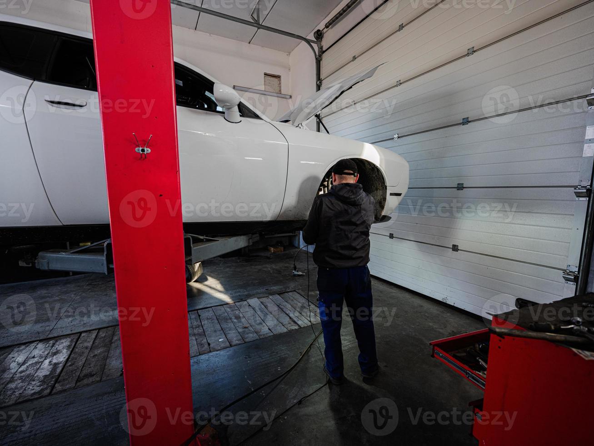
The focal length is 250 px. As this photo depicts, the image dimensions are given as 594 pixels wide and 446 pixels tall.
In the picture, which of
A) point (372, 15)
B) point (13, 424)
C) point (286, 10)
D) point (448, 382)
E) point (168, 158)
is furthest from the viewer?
point (286, 10)

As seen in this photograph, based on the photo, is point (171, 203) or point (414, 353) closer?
point (171, 203)

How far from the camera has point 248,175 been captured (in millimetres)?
1909

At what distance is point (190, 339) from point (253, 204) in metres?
1.37

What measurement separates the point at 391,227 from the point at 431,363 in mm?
2072

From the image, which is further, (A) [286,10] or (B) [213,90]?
(A) [286,10]

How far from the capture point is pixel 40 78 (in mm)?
1416

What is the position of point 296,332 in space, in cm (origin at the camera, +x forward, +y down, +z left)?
(232, 100, 1)

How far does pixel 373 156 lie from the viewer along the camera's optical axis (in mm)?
2614

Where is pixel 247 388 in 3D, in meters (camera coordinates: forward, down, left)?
(1.64, 1.08, 0.33)

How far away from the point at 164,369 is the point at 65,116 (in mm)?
1461

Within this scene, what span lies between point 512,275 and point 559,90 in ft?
5.41

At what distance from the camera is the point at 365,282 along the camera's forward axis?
181 cm

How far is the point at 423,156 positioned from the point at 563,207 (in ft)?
4.75

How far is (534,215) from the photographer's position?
2373mm

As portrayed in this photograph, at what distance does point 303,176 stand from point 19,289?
4.08 meters

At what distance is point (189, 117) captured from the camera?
1.70 meters

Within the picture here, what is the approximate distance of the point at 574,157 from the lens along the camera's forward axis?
214 cm

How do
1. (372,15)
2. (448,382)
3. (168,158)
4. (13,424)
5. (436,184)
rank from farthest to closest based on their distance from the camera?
(372,15) → (436,184) → (448,382) → (13,424) → (168,158)

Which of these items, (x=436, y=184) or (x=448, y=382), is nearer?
(x=448, y=382)

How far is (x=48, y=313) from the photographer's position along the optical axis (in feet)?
8.64

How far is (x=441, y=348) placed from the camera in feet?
4.41

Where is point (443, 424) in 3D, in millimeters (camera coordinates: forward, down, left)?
(1451, 1131, -818)
